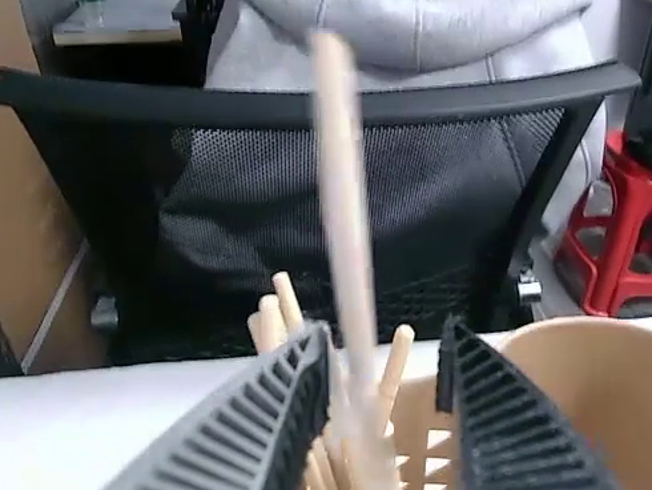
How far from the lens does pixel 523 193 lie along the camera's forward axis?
550 millimetres

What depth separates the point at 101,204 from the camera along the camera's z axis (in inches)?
20.25

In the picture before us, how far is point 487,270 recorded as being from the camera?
623mm

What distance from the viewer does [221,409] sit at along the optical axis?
0.327 feet

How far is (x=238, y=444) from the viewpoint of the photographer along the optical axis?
9.3 centimetres

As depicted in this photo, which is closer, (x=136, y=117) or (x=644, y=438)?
(x=644, y=438)

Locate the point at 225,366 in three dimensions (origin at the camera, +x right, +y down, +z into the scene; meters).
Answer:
(-0.066, 0.080, 0.406)

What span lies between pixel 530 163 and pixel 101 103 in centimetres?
35.2

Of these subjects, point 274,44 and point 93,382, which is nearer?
point 93,382

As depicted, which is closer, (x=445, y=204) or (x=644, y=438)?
(x=644, y=438)

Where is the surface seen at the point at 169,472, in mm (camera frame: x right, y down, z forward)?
(-22, 32, 87)

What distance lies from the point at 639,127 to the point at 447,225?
3.204 ft

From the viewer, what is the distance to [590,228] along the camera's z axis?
4.967ft

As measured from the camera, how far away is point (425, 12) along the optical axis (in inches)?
24.27

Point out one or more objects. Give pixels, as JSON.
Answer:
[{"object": "black mesh office chair", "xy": [111, 172]}]

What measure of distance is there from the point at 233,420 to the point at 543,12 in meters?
0.65

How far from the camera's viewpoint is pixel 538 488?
8.2 centimetres

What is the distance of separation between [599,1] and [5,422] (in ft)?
6.82
